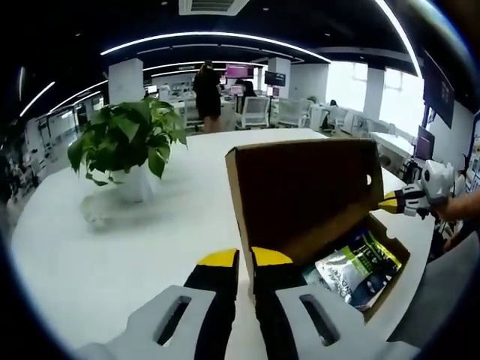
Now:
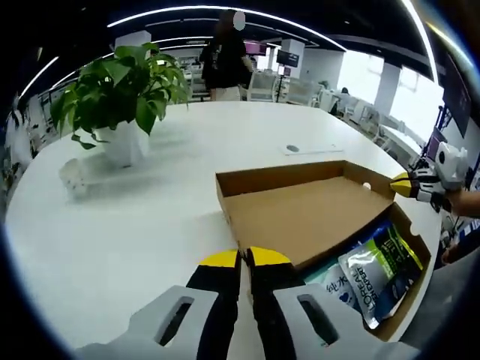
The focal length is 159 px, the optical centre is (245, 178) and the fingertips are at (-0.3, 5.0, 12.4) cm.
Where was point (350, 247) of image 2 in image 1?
[327, 253]
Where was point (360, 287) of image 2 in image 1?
[335, 284]
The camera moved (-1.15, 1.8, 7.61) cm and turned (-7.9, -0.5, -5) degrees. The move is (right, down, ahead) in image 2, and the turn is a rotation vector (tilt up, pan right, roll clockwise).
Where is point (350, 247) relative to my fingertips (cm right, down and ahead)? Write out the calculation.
In image 1: (327, 253)
Lens distortion: too large to triangulate
Depth by eye ≈ 17.2 cm
Right of the camera ≈ 14.7 cm
Down from the camera ≈ 9.6 cm
From the fingertips = (right, down, depth) - fingertips = (14.7, 9.6, 17.2) - (-0.3, 5.0, 12.4) = (15.0, 4.6, 4.8) cm
Between the fingers? no
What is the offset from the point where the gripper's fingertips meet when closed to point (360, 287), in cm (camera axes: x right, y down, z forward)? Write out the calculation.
In image 1: (335, 284)
Lens distortion: too large to triangulate
Depth by eye ≈ 11.9 cm
Right of the camera ≈ 13.8 cm
Down from the camera ≈ 13.1 cm
From the fingertips = (right, down, depth) - fingertips = (13.8, 13.1, 11.9) - (-0.3, 5.0, 12.4) = (14.1, 8.1, -0.5) cm
Between the fingers? no
